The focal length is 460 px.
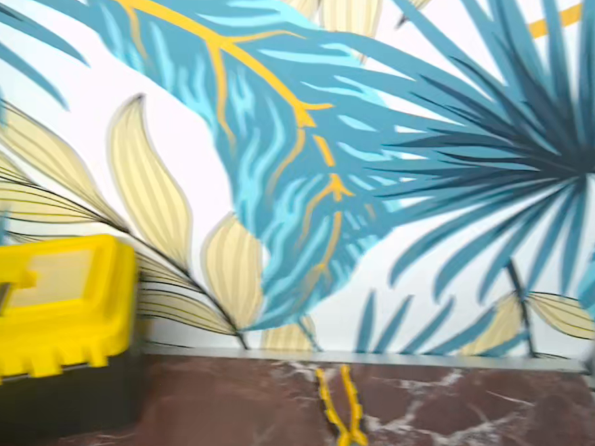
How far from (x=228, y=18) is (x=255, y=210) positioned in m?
0.210

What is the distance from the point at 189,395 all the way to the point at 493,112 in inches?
19.88

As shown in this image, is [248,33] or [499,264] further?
[499,264]

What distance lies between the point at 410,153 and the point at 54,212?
466 millimetres

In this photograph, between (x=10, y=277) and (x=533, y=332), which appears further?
(x=533, y=332)

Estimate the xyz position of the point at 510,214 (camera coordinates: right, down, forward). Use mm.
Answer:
(277, -10, 578)

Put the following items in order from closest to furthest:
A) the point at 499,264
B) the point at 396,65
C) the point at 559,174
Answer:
the point at 396,65 < the point at 559,174 < the point at 499,264

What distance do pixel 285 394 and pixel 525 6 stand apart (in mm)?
506

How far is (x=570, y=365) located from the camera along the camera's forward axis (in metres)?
0.635

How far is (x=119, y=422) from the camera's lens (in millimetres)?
557

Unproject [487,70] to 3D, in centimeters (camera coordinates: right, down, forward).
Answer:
(21.0, -15.4, 50.0)

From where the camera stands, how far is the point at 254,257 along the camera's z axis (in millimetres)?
633

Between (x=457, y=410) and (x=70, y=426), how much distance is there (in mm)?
480

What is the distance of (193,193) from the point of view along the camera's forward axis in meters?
0.600

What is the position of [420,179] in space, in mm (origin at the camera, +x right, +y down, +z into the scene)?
(155, -49, 569)

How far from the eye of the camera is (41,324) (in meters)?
0.477

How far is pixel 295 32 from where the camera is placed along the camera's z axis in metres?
0.506

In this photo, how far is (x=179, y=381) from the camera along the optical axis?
62.6 centimetres

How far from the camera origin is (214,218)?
2.009 ft

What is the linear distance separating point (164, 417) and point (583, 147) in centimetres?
60.0

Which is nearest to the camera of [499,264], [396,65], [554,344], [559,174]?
[396,65]

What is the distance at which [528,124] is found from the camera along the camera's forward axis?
523mm

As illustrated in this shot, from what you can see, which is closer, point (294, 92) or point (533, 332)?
point (294, 92)
